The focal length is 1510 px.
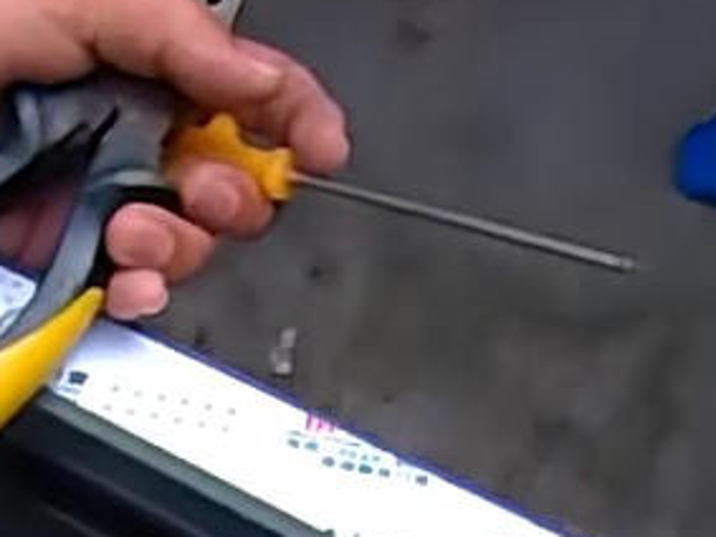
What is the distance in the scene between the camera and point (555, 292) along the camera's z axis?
2.09m

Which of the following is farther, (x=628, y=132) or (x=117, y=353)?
(x=628, y=132)

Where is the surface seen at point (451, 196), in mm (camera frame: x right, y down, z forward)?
(137, -106, 2232)

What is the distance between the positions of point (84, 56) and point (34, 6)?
0.066 ft

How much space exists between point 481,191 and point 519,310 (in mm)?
213

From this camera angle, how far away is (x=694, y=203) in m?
2.14

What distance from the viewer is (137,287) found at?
0.41 meters

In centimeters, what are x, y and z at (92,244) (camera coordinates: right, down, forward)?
(-7.1, -0.6, 40.1)

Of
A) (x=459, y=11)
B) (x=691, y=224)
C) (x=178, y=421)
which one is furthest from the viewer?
(x=459, y=11)

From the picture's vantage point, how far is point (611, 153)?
222.1cm

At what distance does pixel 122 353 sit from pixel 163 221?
0.04m

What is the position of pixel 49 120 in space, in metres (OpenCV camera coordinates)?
(-0.085, -0.041, 0.414)

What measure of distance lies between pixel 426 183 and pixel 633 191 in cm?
30.3

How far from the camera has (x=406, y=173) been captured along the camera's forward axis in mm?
2265

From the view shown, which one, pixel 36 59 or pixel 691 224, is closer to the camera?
pixel 36 59

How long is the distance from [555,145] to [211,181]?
184.8 cm

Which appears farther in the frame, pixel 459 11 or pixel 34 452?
pixel 459 11

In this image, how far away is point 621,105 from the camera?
2.29m

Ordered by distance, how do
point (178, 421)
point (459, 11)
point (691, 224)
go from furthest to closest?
point (459, 11) > point (691, 224) > point (178, 421)

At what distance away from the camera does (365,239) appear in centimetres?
213.0

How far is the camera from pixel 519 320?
2.12 metres

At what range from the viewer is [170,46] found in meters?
0.41

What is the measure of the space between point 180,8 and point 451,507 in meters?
0.15
